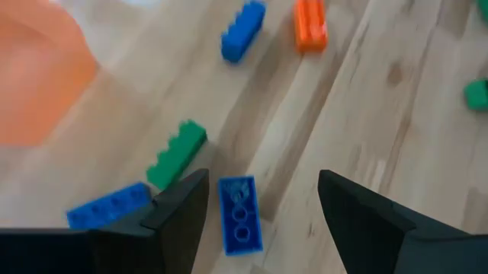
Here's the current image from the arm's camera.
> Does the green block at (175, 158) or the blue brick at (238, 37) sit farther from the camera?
The farther one is the blue brick.
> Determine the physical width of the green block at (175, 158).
The green block at (175, 158): about 23 mm.
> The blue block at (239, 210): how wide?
Probably around 32 mm.
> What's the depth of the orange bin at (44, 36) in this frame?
I'd estimate 259 mm.
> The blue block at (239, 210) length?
I'd say 66 mm.
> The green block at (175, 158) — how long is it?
It measures roughly 65 mm.
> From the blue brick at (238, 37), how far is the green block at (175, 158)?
Close to 137 mm.
